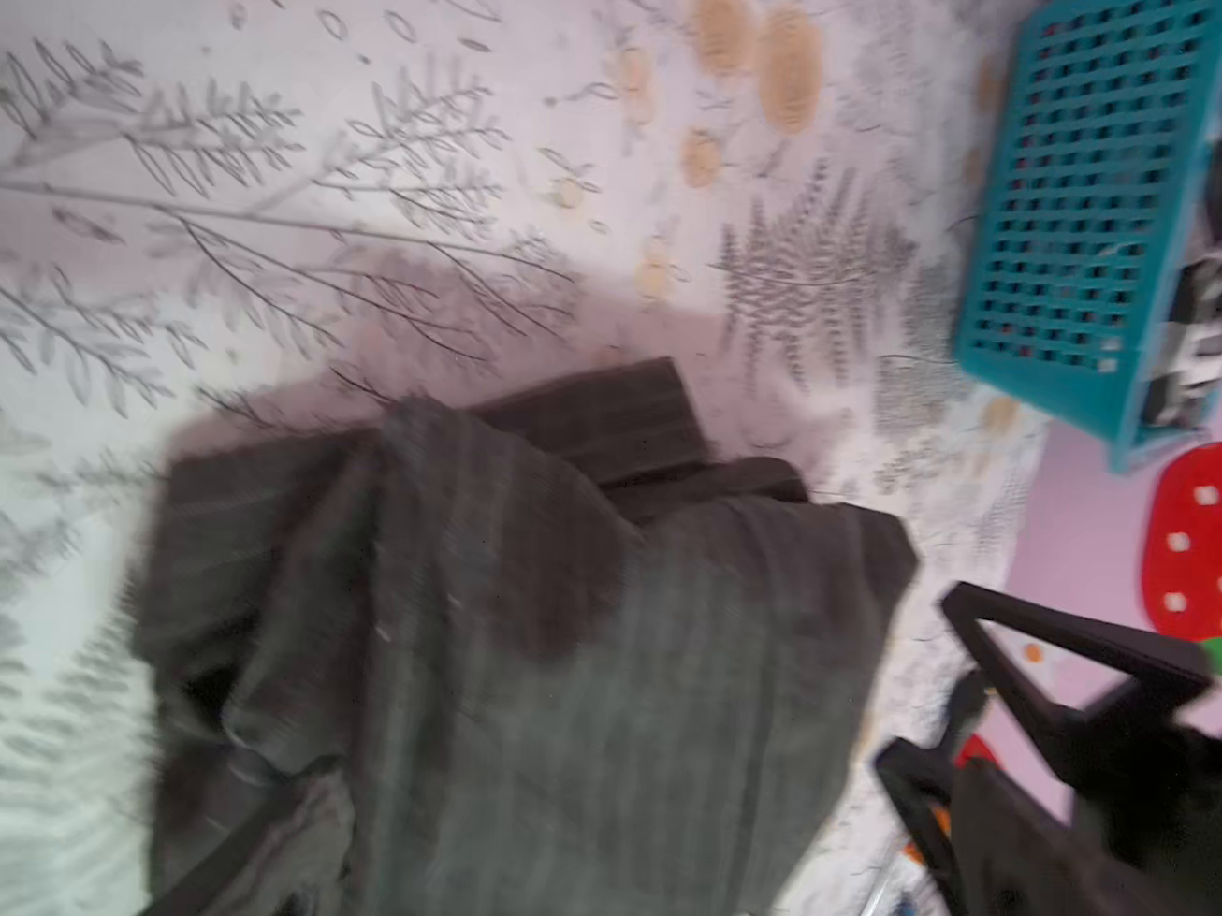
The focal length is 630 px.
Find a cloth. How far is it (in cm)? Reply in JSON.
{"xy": [584, 690], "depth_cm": 14.5}
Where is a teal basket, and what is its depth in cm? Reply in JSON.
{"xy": [1114, 116], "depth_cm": 30.5}
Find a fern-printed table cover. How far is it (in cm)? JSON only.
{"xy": [260, 136], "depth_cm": 13.6}
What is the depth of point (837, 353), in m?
0.311
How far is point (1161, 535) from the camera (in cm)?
54.8
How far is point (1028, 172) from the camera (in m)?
0.343
